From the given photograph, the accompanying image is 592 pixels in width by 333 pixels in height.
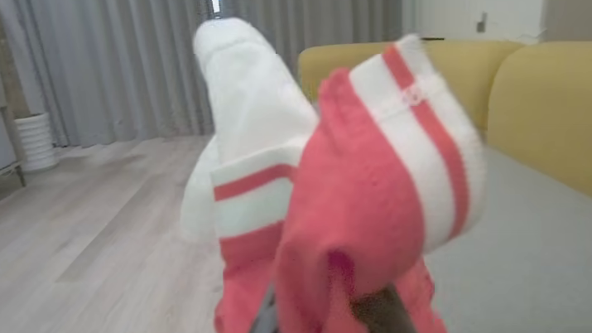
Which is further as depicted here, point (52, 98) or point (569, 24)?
point (52, 98)

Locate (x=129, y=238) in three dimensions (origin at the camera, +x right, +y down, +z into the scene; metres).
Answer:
(-0.689, 0.304, 1.710)

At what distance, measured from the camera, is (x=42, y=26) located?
3354 millimetres

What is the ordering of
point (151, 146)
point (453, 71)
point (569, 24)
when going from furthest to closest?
point (151, 146)
point (453, 71)
point (569, 24)

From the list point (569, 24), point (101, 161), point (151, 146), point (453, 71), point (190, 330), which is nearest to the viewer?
point (190, 330)

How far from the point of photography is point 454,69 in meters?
1.74

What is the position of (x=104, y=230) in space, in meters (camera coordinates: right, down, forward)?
(-0.838, 0.285, 1.818)

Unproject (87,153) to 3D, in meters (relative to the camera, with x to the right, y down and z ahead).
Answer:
(-1.597, -0.091, 3.245)

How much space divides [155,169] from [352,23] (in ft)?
6.51

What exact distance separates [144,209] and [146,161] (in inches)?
36.68

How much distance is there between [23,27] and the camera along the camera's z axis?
3.33m

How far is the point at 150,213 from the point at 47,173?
129.8 centimetres

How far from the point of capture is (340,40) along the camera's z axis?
3494 mm

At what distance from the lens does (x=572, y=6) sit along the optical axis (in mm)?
1453

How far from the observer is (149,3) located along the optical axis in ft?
11.04

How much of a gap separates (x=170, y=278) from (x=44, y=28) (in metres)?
2.88

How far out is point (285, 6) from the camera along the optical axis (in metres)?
3.40

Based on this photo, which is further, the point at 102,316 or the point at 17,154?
the point at 17,154

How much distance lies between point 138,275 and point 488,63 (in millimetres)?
1499

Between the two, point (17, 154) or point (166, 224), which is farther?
point (17, 154)

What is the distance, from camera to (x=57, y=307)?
1282mm

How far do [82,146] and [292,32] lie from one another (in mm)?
2011

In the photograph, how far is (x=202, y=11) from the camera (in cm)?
336.9
